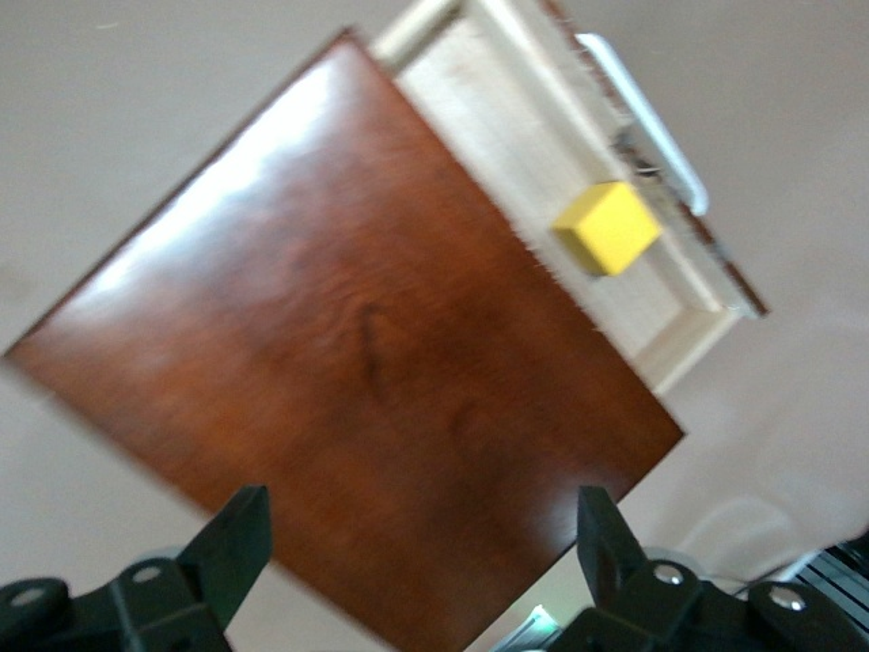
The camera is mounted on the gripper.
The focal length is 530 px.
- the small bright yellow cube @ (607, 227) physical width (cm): 6.0
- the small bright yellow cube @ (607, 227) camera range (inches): 14.6
